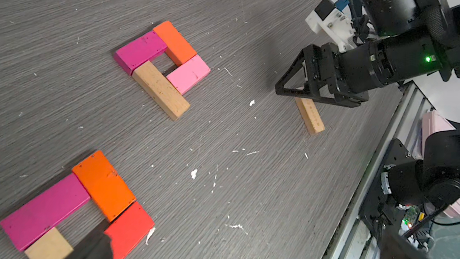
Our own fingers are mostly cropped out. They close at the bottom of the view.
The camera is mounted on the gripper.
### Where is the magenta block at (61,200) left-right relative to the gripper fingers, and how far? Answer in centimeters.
Left by 15.9 cm.

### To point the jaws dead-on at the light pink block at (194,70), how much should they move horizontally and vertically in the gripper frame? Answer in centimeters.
Left by 6.1 cm / down by 5.7 cm.

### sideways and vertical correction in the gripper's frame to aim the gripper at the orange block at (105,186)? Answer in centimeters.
Left by 13.0 cm / down by 11.0 cm.

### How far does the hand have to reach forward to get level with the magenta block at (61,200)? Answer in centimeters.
Roughly 11.9 cm.

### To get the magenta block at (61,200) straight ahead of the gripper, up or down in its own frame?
Down.

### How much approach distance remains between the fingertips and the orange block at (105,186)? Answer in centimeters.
Roughly 14.0 cm.

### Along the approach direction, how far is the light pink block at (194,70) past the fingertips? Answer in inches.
Roughly 11.4 in.

